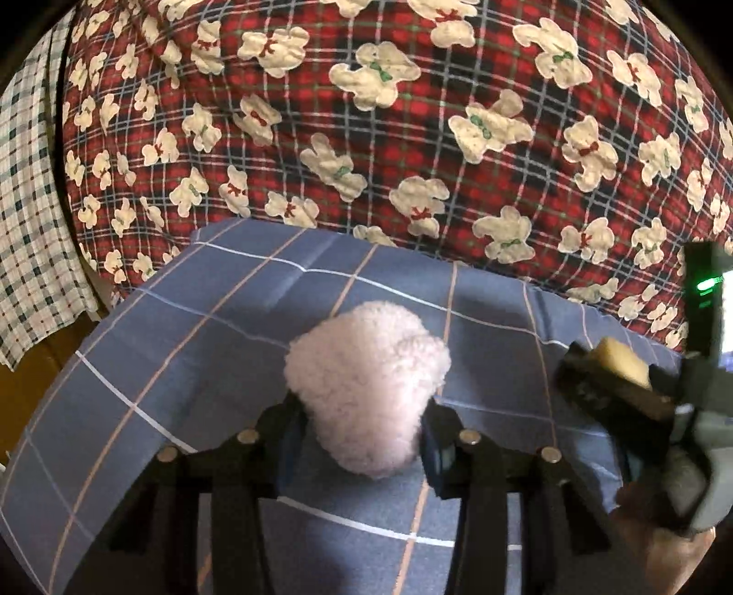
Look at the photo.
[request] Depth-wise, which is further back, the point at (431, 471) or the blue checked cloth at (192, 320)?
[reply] blue checked cloth at (192, 320)
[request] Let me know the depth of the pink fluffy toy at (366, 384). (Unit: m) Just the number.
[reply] 0.090
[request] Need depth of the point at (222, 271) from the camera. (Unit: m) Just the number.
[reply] 0.246
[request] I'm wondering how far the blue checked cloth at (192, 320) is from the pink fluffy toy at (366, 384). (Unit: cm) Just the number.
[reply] 17.0
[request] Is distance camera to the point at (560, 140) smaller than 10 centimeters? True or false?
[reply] False.
